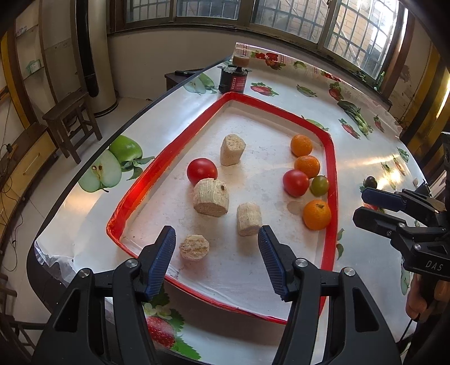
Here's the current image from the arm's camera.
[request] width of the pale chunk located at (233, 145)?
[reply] approx. 2.6 centimetres
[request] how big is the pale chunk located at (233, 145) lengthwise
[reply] approx. 4.0 centimetres
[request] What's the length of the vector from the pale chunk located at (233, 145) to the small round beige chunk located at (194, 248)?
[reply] approx. 12.3 centimetres
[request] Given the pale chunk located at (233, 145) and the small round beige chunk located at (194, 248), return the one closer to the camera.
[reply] the small round beige chunk
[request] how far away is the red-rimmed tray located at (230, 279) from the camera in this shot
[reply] approx. 14.0 centimetres
